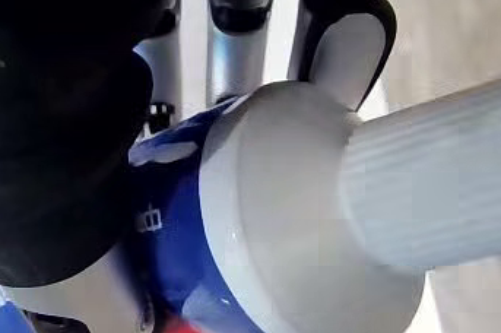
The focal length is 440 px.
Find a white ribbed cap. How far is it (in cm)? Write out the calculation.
Pixel: (492, 170)
Endpoints: (458, 93), (492, 255)
Apparent size = √((492 - 458)² + (255 - 93)²) = 166 px
Actual size ≈ 2.5 cm
Depth = focal length · actual size / apparent size = 440 · 2.5 / 166 = 6.6 cm
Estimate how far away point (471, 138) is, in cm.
6.4
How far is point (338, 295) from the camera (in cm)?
7.3
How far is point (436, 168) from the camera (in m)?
0.066
